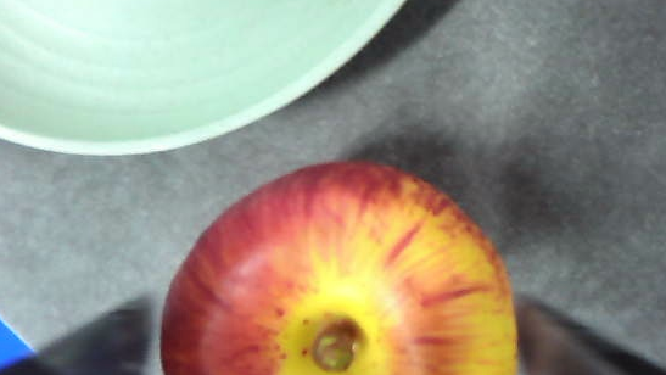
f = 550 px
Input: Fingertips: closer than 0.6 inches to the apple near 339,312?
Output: no
